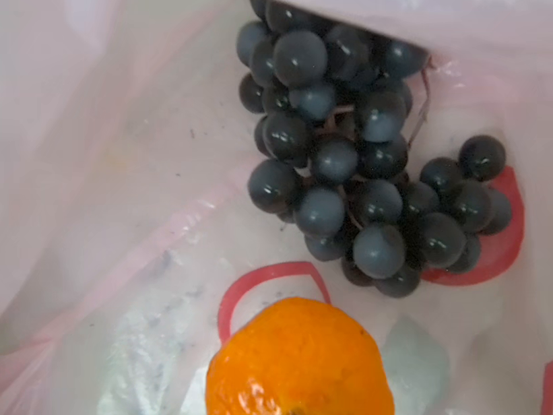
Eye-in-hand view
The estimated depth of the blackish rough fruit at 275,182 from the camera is fifteen centimetres.
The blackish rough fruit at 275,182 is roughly two centimetres across.
